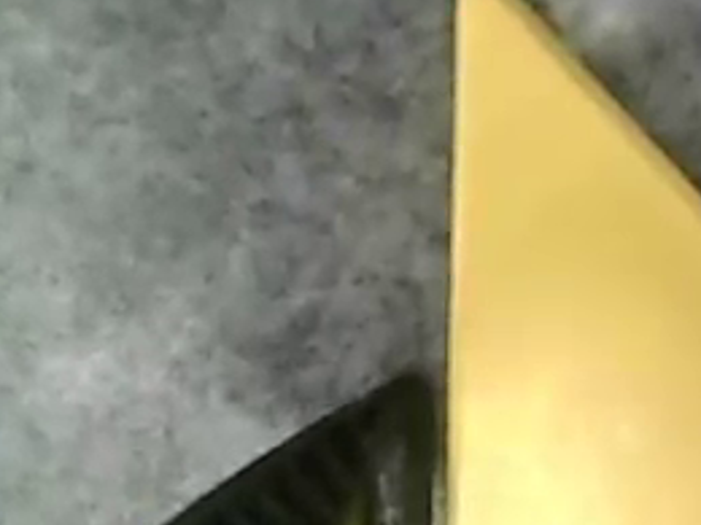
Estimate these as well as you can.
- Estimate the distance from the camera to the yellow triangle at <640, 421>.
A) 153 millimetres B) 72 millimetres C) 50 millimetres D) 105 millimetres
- D)
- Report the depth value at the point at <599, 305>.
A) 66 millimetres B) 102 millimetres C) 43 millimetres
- B)
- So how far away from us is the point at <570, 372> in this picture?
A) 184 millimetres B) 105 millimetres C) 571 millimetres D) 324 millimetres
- B)
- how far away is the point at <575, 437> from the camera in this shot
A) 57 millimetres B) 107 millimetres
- B)
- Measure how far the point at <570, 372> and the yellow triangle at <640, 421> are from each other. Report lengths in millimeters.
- 8 millimetres
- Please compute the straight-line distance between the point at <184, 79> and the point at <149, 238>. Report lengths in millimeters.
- 16 millimetres
